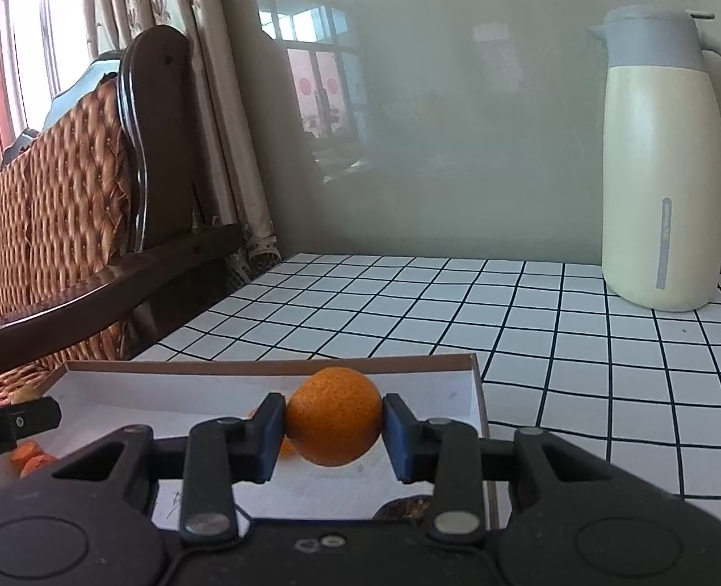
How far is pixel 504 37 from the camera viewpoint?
1.338ft

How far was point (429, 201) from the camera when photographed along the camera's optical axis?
21.23 inches

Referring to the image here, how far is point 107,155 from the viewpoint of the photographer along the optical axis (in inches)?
20.58

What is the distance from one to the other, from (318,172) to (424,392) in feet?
1.442

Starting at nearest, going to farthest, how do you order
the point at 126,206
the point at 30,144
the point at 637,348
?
the point at 637,348, the point at 126,206, the point at 30,144

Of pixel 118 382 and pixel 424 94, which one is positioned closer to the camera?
pixel 118 382

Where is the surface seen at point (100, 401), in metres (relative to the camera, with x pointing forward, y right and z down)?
(0.304, -0.220, 0.092)

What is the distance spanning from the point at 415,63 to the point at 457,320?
1.065 ft

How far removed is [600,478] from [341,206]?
1.868 ft

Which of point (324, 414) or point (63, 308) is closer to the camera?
point (324, 414)

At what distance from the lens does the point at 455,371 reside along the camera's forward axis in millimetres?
235

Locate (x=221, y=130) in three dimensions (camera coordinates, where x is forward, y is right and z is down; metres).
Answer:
(0.596, -0.211, -0.252)

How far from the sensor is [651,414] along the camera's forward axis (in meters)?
0.218

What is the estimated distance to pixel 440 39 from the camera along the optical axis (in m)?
0.444

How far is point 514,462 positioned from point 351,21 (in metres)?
0.565

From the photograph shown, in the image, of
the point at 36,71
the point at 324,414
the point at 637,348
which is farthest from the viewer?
the point at 36,71

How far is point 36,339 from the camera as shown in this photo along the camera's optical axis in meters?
0.341

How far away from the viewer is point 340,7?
479 millimetres

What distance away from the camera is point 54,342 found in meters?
0.362

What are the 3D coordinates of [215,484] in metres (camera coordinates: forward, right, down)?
(0.065, -0.025, 0.033)

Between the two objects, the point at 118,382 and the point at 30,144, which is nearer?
the point at 118,382

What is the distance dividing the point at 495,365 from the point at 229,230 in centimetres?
44.3

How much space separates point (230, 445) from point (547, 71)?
490 mm
